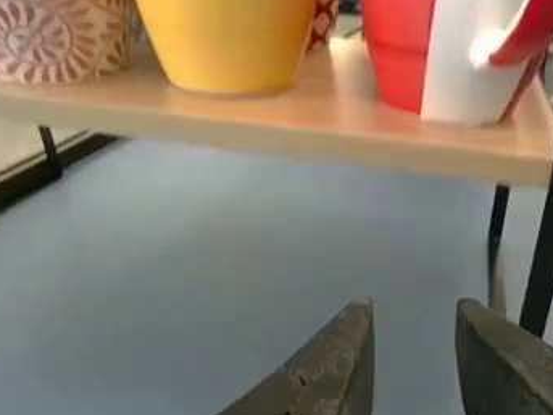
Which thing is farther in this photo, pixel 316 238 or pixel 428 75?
pixel 316 238

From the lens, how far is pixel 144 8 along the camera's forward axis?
228 millimetres

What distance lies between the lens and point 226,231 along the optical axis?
42.5 centimetres

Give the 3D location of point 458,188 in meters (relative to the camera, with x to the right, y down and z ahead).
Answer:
(0.173, -0.019, 0.477)

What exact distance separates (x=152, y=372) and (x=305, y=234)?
0.166 m

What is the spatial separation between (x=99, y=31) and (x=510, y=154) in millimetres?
183

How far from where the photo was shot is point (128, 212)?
0.461 metres

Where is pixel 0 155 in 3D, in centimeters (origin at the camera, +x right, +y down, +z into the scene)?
(-23.9, -4.5, 50.9)

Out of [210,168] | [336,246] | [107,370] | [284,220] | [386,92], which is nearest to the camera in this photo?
[386,92]

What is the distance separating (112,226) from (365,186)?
219 millimetres

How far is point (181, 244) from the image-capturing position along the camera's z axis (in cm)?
41.0

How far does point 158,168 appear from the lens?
0.535 metres

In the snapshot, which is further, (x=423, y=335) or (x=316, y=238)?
(x=316, y=238)

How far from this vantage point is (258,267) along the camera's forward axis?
37.9 centimetres

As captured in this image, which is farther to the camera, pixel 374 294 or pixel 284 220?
pixel 284 220

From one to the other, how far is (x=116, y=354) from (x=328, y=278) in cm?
13.9

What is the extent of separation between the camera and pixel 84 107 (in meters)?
0.229

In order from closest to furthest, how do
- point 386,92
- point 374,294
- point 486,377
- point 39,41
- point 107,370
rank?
point 486,377 < point 386,92 < point 39,41 < point 107,370 < point 374,294

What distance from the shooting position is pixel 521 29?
0.156m

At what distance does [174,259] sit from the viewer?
1.295ft

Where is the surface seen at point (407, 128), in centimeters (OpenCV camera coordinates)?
(5.1, -3.1, 19.9)

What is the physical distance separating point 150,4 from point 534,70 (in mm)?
153

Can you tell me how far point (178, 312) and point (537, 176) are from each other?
23.8cm
